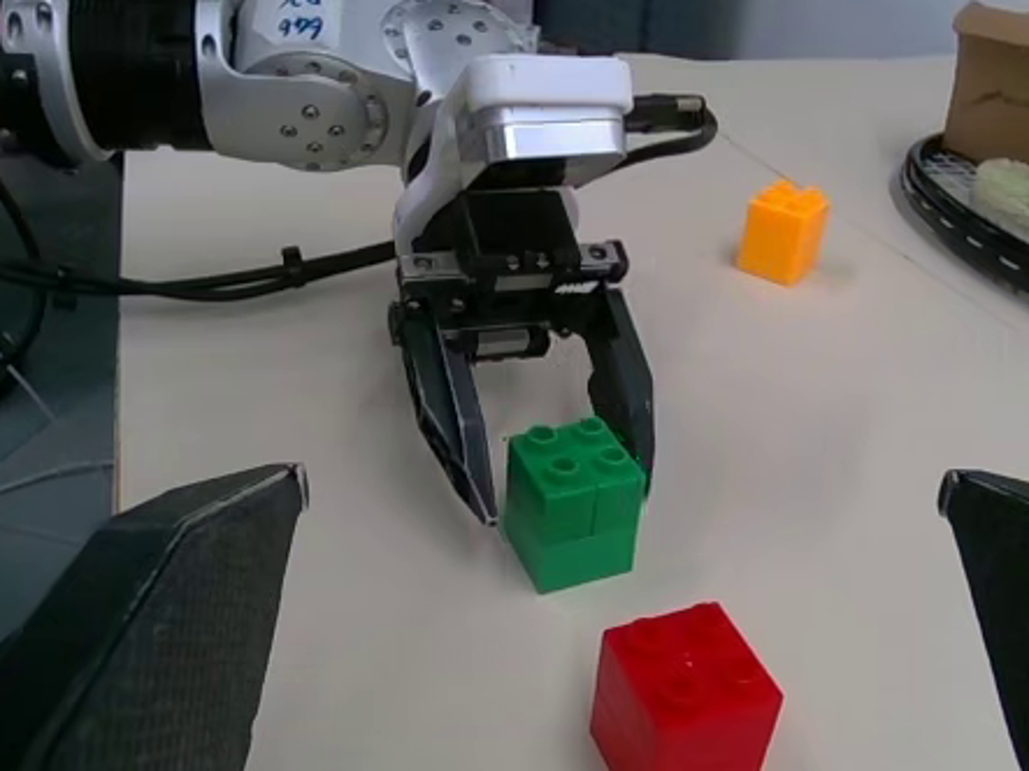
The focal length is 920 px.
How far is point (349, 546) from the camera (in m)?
0.276
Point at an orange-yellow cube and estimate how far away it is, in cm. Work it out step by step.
Location: (783, 219)
Edge pixels: (772, 279), (795, 187)
Apparent span = √((795 - 772)² + (279 - 187)²) = 95 px
Actual span ≈ 4.8 cm
Distance = focal length × actual span / apparent span = 920 × 4.8 / 95 = 46.5 cm
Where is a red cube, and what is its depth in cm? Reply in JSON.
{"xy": [686, 707], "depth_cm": 19.3}
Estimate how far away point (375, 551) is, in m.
0.276
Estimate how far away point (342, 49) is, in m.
0.304
